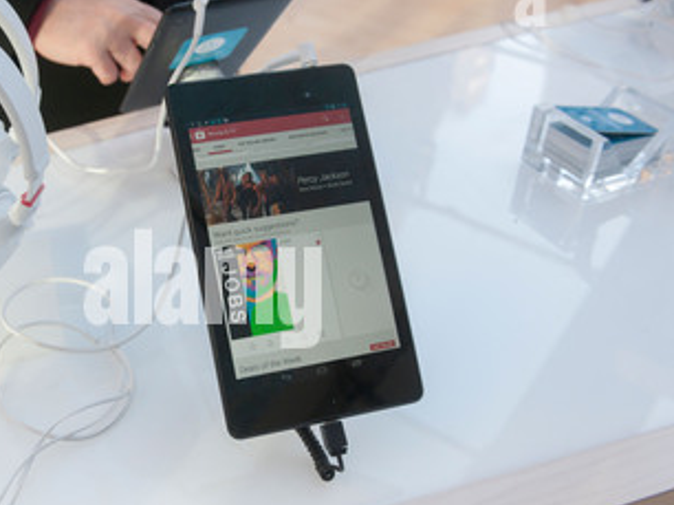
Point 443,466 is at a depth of 68 centimeters.
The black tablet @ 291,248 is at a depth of 69 centimeters.
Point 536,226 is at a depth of 82 centimeters.
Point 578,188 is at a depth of 84 centimeters.
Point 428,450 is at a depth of 69 centimeters.
